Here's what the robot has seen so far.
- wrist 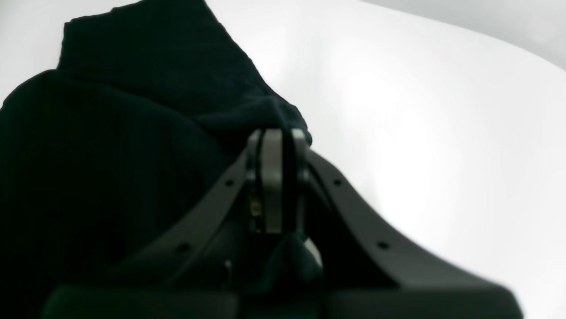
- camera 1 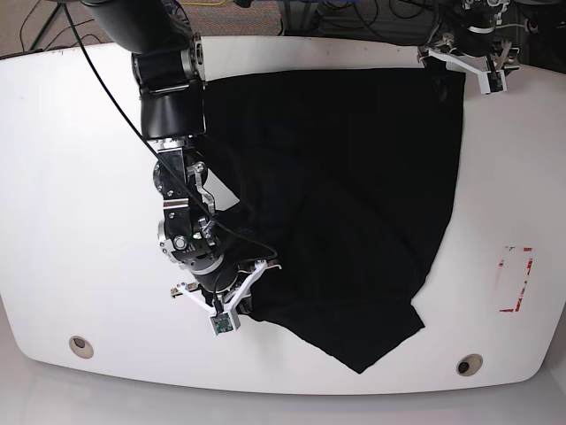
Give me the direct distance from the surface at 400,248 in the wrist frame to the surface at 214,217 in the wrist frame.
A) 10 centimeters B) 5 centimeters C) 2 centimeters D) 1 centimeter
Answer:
B
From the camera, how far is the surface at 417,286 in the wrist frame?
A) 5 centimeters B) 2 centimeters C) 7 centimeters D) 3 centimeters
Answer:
A
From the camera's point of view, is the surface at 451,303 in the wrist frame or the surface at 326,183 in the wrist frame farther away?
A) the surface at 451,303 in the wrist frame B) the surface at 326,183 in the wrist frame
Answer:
B
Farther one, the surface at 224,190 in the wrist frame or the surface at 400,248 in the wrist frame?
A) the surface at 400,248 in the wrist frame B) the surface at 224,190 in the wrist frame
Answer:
B
